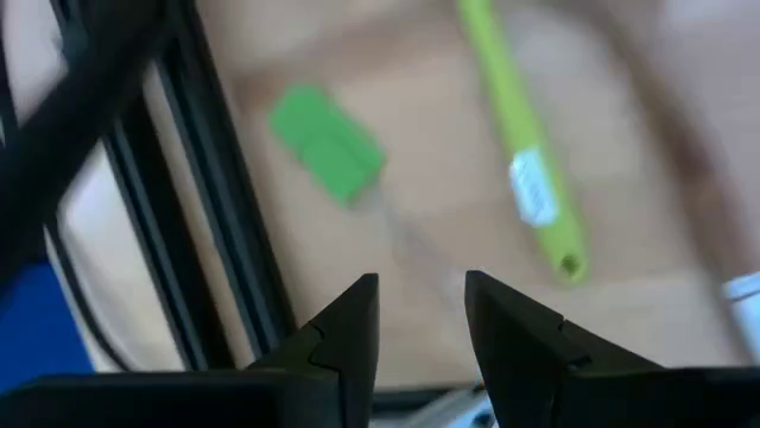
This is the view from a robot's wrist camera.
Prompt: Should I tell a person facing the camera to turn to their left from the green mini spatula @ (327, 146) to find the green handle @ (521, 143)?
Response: yes

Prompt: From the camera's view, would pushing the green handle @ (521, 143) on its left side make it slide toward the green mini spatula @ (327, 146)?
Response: no

